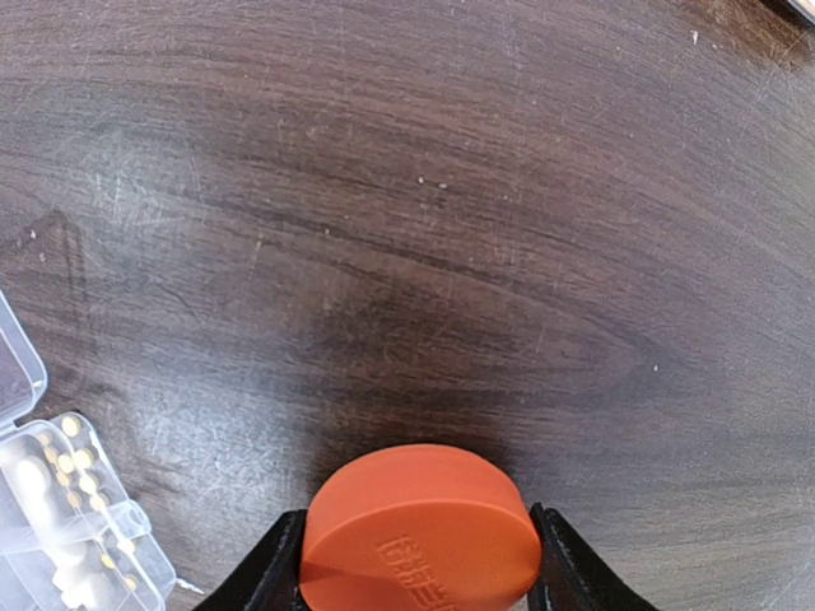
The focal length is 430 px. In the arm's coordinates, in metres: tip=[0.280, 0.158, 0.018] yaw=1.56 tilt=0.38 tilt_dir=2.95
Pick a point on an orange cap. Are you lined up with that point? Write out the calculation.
Orange cap: pixel (417, 527)
Where the gripper would land: (420, 533)
Offset right in the image ≈ -0.002 m
Offset up in the image ≈ 0.015 m
Image right, in the arm's axes = (cos(yaw), sin(yaw)) = (cos(1.56), sin(1.56)) = (0.011, 1.000)
Image up, in the arm's axes = (-sin(yaw), cos(yaw)) = (-1.000, 0.011)
Move = offset right × image right + offset up × image up = -0.002 × (0.011, 1.000) + 0.015 × (-1.000, 0.011) = (-0.015, -0.002) m
Goal = tip + move = (0.280, 0.158) + (-0.015, -0.002) = (0.265, 0.156) m
Distance to move = √((-0.015)² + (-0.002)²) = 0.015 m
Lined up (within 0.02 m)? 0.015 < 0.02, so yes
